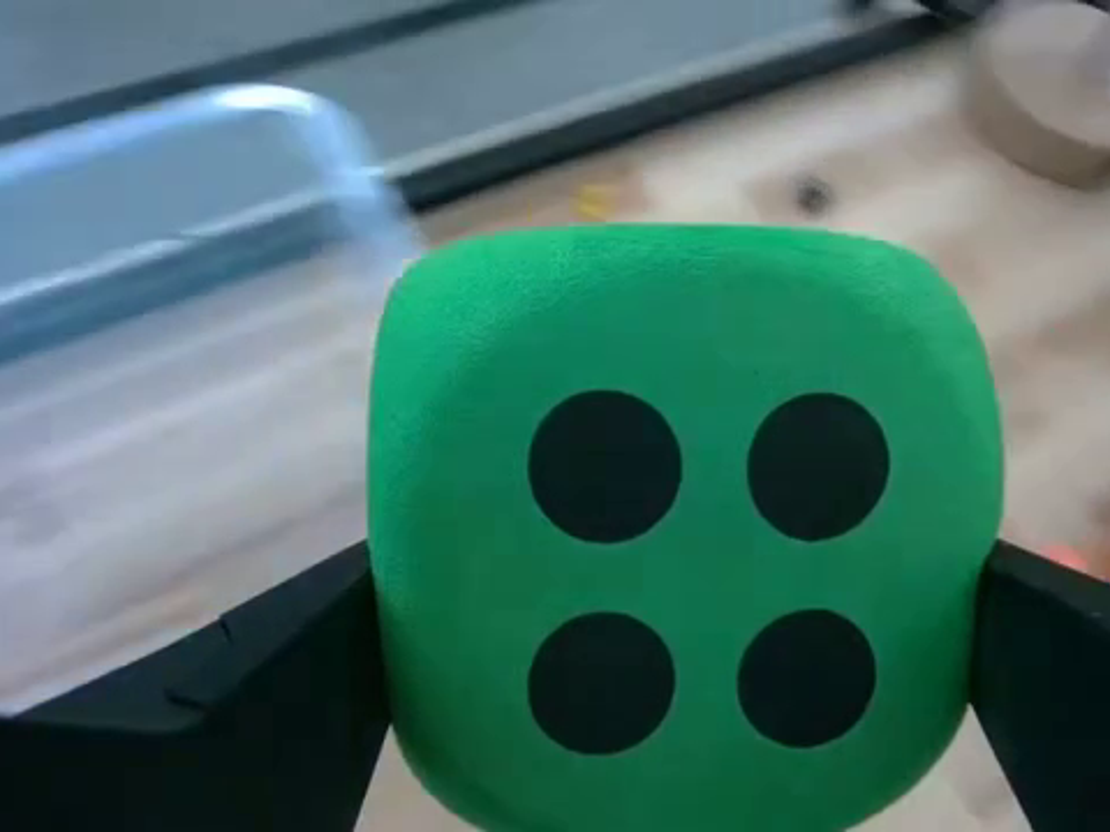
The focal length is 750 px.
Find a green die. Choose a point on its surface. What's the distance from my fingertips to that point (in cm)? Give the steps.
Where the fingertips would meet: pixel (682, 553), depth ~ 11.0 cm
Green die: pixel (685, 435), depth ~ 8.2 cm
Forward = object depth - fingertip depth = 8.2 - 11.0 = -2.8 cm
Right of the fingertips ~ -0.2 cm
Down from the fingertips ~ -1.8 cm
Total distance = sqrt(forward**2 + right**2 + down**2) = sqrt((-2.8)**2 + (-0.2)**2 + (-1.8)**2) = 3.3 cm
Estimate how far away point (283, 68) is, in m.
1.53
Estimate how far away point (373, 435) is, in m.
0.08
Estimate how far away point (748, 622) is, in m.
0.09
